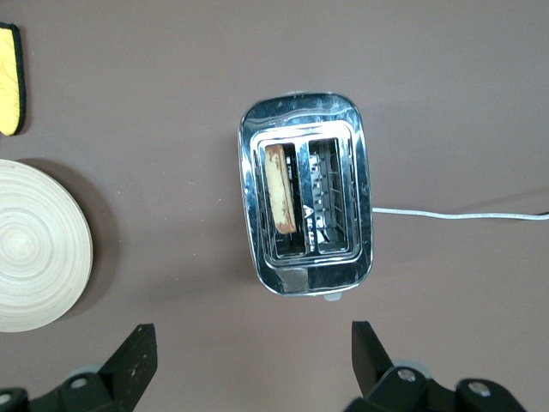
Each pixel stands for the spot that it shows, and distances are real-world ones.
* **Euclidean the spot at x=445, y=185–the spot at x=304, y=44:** 34.3 cm.
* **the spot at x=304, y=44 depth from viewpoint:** 55.5 cm.
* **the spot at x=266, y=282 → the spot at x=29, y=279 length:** 47.5 cm.
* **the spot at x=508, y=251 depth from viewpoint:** 58.3 cm.
